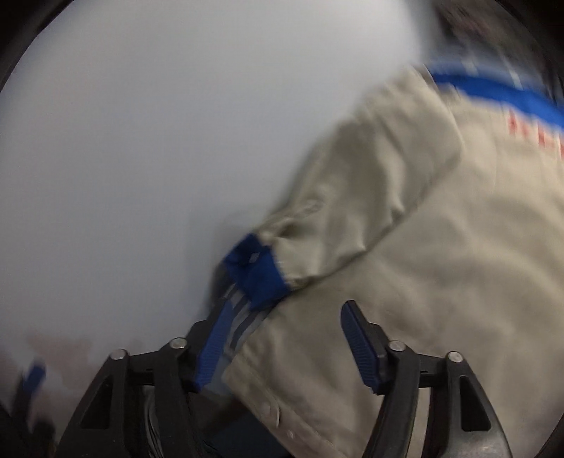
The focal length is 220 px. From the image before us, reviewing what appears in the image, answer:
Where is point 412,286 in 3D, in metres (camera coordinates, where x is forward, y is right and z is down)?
(0.165, 0.114, 0.042)

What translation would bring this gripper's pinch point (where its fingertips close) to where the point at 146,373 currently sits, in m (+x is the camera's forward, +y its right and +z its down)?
(-0.069, -0.056, 0.017)

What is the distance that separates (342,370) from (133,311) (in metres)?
0.251

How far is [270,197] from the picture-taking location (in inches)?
14.30

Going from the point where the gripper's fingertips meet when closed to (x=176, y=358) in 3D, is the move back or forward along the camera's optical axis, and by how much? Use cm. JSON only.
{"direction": "back", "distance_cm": 6.0}

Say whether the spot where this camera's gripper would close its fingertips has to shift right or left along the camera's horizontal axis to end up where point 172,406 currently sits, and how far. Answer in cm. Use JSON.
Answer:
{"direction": "left", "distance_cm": 3.6}

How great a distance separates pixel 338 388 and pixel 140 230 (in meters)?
0.282

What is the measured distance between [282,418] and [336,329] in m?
0.121

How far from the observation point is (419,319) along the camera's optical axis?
0.145 m

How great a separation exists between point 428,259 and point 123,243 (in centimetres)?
32.1

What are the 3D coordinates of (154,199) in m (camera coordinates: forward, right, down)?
(0.230, -0.160, -0.050)

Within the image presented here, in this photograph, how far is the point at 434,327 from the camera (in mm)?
135

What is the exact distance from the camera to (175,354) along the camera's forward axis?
0.070m

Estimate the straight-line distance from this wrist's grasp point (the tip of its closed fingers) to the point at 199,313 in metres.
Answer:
0.218

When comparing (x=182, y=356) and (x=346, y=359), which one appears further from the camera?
(x=346, y=359)

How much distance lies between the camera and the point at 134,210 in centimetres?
20.9

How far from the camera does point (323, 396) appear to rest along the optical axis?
0.177 metres

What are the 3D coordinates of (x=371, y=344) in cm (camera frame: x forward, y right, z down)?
(8.1, 3.8, 4.6)

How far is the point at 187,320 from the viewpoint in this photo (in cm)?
27.4

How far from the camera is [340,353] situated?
0.639 feet

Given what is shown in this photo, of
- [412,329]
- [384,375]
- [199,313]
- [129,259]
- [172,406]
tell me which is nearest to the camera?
[172,406]

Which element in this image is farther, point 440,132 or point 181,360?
point 440,132

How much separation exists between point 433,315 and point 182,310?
299 millimetres

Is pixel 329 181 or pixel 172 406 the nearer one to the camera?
pixel 172 406

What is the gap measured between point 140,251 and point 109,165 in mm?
111

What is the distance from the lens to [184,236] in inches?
10.61

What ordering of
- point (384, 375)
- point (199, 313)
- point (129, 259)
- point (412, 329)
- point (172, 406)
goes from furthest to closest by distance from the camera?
point (199, 313)
point (129, 259)
point (412, 329)
point (384, 375)
point (172, 406)
